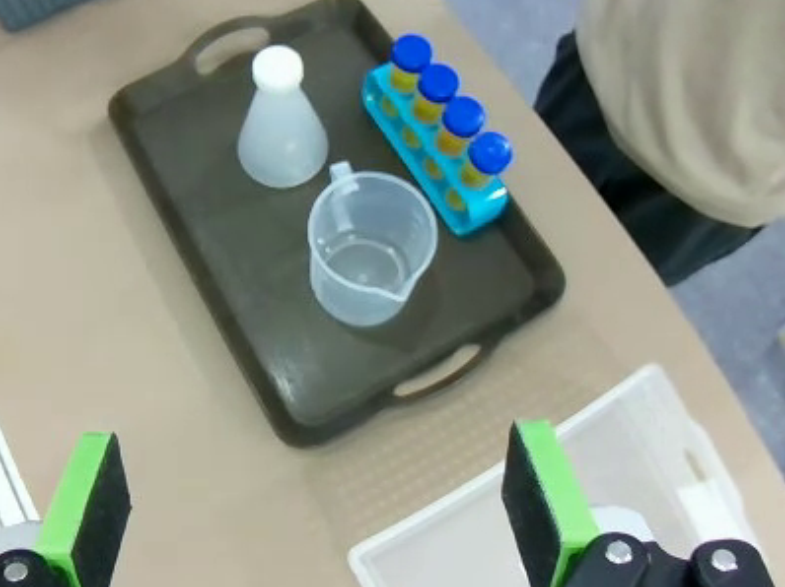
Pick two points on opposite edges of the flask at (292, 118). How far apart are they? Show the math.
True span ≈ 6.7 cm
Opposite edges: (249, 111), (323, 124)
Span in the image = √((323 - 249)² + (124 - 111)²) = 75 px
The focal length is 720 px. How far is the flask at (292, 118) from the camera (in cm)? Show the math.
Distance from the camera = focal length × true span / span in the image = 720 × 6.7 / 75 = 64.3 cm
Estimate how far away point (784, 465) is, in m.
1.40
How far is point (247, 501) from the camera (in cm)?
56.0
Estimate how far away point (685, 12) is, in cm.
57.6
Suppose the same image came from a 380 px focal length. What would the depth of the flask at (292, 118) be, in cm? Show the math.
Distance from the camera = focal length × true span / span in the image = 380 × 6.7 / 75 = 33.9 cm
